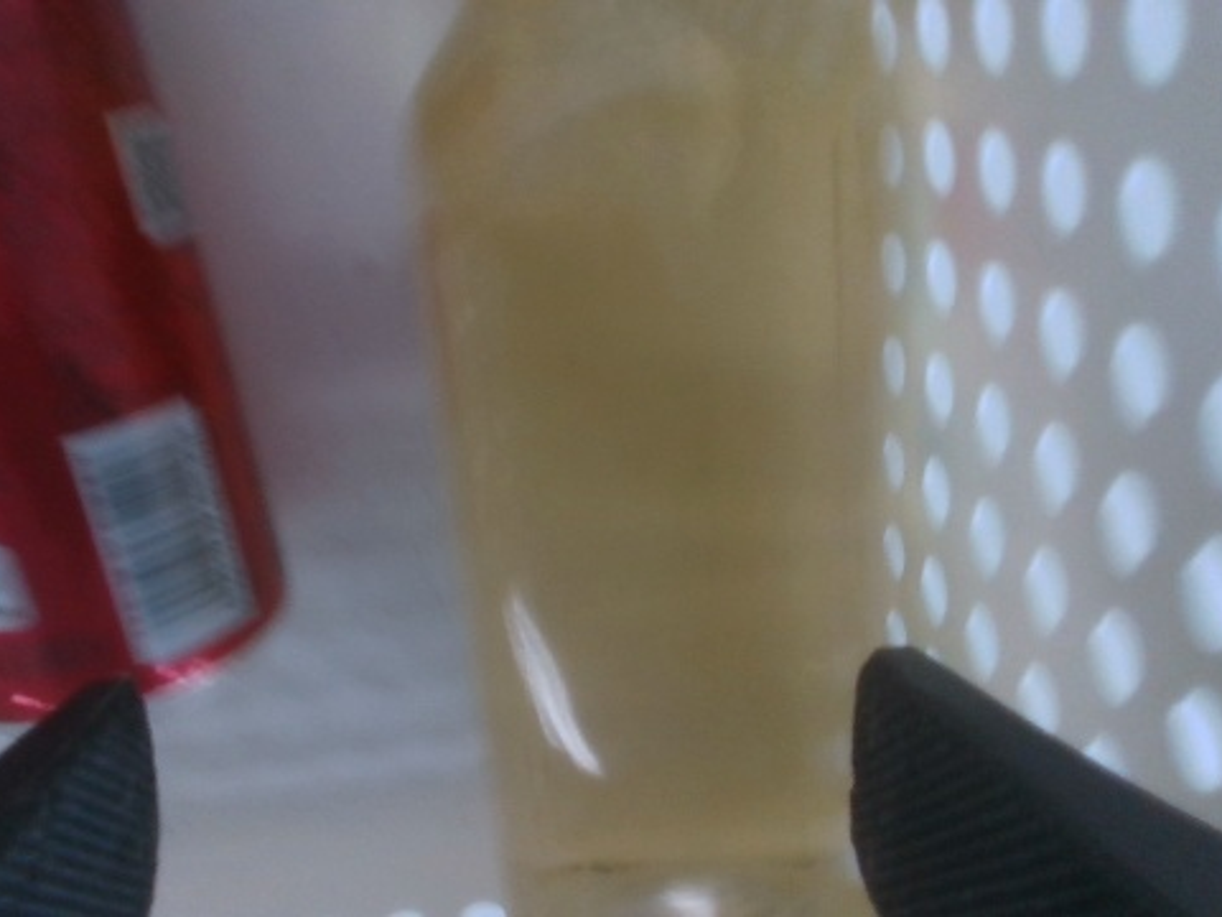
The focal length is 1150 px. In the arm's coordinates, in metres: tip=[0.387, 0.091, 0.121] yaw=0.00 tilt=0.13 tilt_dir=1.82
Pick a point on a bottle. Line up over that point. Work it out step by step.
Bottle: pixel (642, 136)
Where the gripper would land: (520, 466)
Offset right in the image ≈ 0.024 m
Offset up in the image ≈ 0.060 m
Image right, in the arm's axes = (cos(yaw), sin(yaw)) = (cos(0.00), sin(0.00)) = (1.000, 0.000)
Image up, in the arm's axes = (-sin(yaw), cos(yaw)) = (0.000, 1.000)
Move = offset right · image right + offset up · image up = 0.024 · (1.000, 0.000) + 0.060 · (0.000, 1.000) = (0.024, 0.060) m
Goal = tip + move = (0.387, 0.091) + (0.024, 0.060) = (0.411, 0.151) m
Distance to move = √(0.024² + 0.060²) = 0.065 m
Lined up before the move (within 0.02 m)? 0.065 ≥ 0.02, so no
